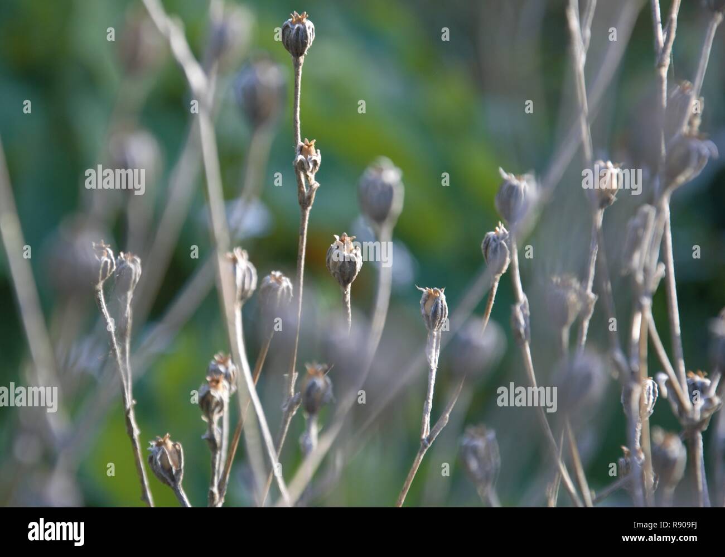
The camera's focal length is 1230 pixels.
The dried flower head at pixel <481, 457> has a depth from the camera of 252 millimetres.
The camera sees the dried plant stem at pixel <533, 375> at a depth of 241 millimetres.
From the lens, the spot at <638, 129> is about 238 millimetres away.
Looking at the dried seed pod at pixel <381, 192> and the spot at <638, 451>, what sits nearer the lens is the spot at <638, 451>.
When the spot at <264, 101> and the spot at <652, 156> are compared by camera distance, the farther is the spot at <264, 101>.
